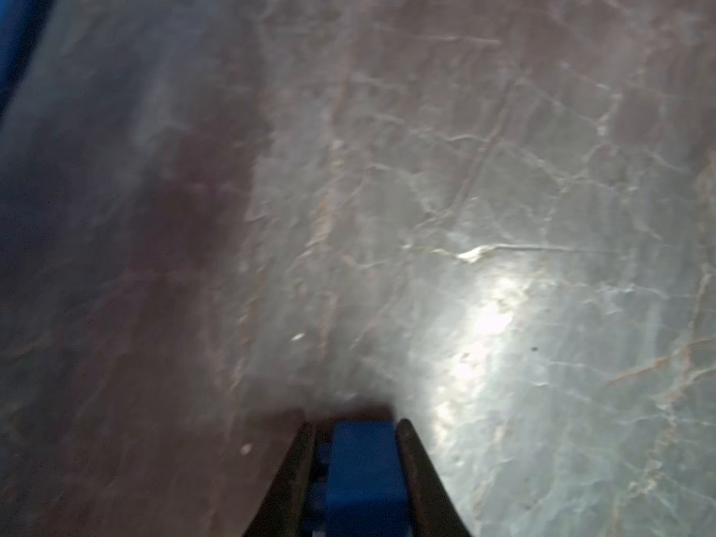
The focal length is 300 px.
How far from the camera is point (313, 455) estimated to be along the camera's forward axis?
81mm

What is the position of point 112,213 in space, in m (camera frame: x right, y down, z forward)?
(-0.079, -0.017, 0.096)

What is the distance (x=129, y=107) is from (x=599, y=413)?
0.181 metres

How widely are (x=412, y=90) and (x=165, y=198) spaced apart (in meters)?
0.087

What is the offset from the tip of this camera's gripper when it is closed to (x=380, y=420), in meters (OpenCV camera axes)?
(0.009, -0.003, 0.006)

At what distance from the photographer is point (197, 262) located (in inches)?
3.84

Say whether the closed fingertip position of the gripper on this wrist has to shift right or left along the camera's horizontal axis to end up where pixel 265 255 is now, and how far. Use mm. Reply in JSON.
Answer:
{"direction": "left", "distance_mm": 29}

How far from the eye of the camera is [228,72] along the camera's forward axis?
0.317 ft

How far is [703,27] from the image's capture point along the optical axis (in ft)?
0.332

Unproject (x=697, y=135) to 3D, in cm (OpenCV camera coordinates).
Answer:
(11.4, -4.2, 10.2)

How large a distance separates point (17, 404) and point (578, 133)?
20.2 cm

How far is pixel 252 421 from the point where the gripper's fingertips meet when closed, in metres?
0.033

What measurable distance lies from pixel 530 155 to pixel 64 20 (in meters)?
0.156

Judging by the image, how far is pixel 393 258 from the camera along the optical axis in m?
0.100

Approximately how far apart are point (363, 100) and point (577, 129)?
0.235ft

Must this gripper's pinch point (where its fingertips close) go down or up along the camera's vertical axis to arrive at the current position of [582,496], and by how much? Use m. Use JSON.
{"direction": "down", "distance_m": 0.022}

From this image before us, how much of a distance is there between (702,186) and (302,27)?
0.142 meters

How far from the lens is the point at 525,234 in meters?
0.101

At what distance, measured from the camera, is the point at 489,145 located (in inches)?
3.93

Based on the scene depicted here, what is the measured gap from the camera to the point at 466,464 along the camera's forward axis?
0.333ft

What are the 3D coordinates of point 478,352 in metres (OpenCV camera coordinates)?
(0.040, 0.026, 0.101)

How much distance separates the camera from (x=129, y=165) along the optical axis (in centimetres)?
9.6
